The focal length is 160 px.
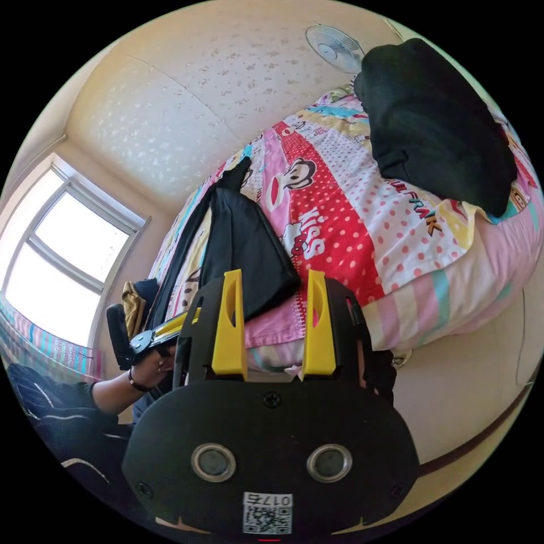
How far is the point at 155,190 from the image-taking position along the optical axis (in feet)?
4.85

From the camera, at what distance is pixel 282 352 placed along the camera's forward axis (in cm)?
21.6

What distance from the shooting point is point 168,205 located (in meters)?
1.69

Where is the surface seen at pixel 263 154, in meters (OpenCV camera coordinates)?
(-0.050, -0.699, 0.744)

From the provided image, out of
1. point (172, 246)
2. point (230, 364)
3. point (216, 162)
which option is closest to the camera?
point (230, 364)

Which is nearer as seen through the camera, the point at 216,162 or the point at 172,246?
the point at 172,246

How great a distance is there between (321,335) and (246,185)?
0.69m

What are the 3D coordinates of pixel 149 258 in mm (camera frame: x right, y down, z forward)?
(-1383, -209, 1467)

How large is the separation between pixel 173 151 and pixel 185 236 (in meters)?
1.31

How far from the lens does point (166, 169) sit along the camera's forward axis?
4.268 feet

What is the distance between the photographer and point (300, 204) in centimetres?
30.1

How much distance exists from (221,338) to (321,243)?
0.19 meters

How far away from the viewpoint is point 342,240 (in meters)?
0.20

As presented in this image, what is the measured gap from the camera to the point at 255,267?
0.29 meters

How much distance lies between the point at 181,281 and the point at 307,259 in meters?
0.50

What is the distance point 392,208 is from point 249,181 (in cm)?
60.1

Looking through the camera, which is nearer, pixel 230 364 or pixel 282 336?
pixel 230 364

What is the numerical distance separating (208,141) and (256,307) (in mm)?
1769

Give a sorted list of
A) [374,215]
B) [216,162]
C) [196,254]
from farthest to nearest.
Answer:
[216,162], [196,254], [374,215]

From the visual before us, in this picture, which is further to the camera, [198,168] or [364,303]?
[198,168]

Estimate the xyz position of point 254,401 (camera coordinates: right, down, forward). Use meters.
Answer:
(-0.006, 0.042, 0.043)

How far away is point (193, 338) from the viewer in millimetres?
69

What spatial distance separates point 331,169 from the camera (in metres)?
0.32
